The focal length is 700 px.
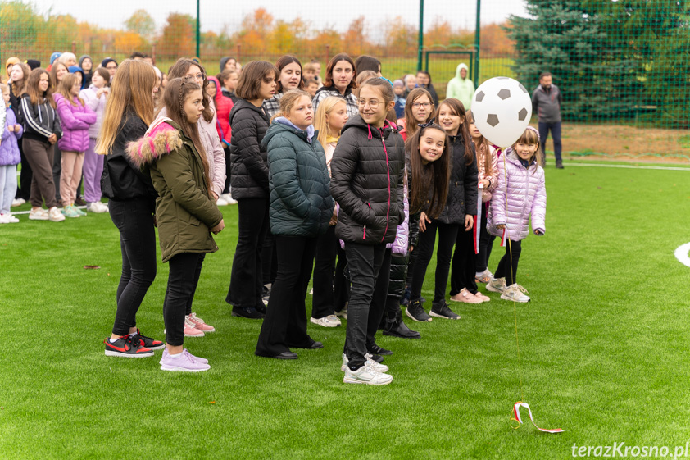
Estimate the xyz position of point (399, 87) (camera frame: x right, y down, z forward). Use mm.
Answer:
(879, -2301, 11241)

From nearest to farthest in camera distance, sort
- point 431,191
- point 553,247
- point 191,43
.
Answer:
point 431,191
point 553,247
point 191,43

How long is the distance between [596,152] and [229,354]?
51.5 ft

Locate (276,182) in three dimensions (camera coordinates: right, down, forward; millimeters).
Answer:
(-402, -280, 4095)

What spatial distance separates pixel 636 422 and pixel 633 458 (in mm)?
372

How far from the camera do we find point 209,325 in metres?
4.90

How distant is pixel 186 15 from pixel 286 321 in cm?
1236

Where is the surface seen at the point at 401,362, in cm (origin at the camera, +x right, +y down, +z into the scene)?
(35, 82, 430)

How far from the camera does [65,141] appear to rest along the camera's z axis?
28.0 ft

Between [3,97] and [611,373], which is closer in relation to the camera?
[611,373]

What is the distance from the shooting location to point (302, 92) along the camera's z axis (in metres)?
4.18

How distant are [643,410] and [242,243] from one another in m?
2.88

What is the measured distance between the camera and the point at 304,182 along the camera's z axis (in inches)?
164

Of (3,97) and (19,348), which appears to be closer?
(19,348)

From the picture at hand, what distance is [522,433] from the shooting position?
3.31 m

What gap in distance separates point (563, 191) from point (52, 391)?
9.41 metres

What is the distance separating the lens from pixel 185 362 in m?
4.07

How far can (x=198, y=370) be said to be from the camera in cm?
406

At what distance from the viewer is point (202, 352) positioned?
174 inches

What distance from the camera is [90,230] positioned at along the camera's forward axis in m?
8.04

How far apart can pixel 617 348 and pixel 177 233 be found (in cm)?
289

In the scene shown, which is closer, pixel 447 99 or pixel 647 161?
pixel 447 99

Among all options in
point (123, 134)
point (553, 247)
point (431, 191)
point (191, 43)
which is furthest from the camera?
point (191, 43)
